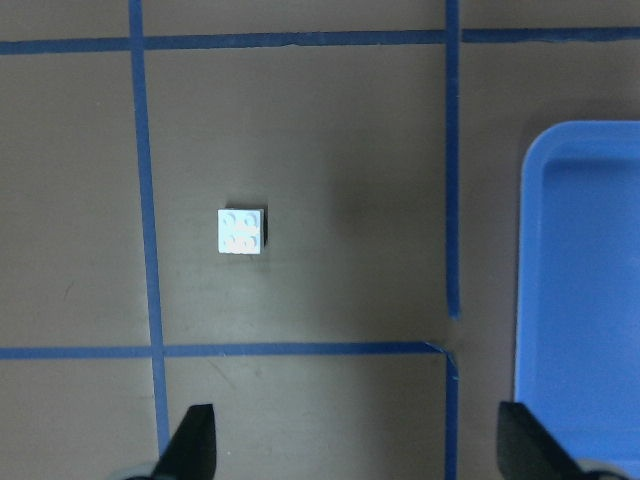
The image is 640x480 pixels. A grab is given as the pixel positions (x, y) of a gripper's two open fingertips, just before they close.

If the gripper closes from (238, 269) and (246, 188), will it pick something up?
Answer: Yes

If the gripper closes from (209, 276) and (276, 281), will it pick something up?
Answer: No

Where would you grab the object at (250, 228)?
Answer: [[208, 228], [277, 230]]

